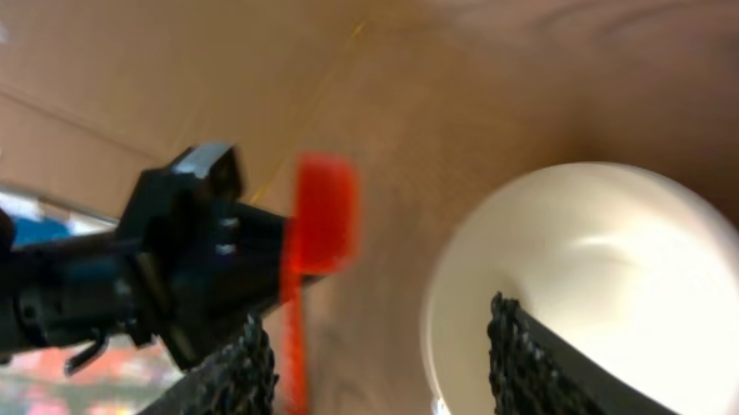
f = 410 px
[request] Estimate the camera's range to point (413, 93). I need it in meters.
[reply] 0.593
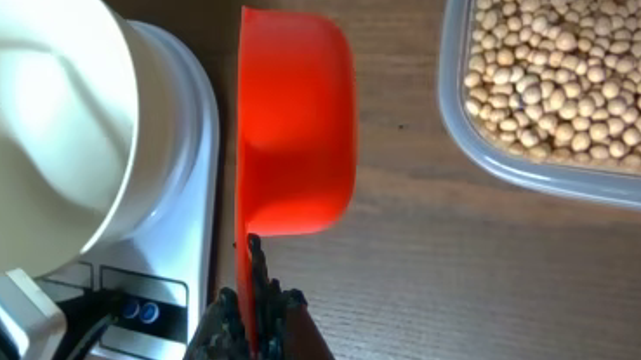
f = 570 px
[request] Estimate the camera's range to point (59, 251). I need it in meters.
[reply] 0.299
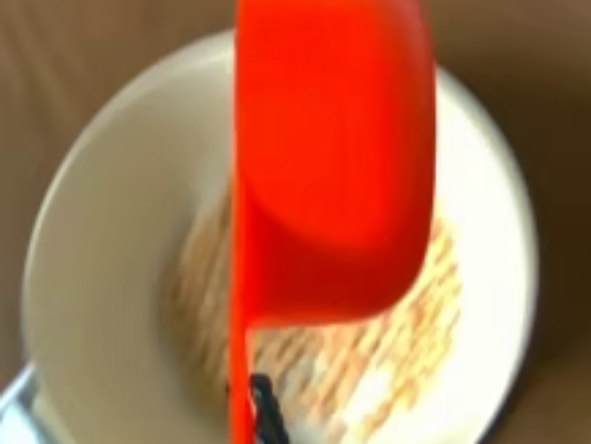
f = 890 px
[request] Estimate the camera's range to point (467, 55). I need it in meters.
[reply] 0.388
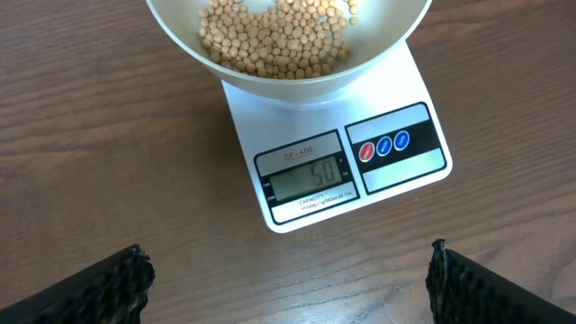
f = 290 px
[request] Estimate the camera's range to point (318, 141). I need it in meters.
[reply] 0.222
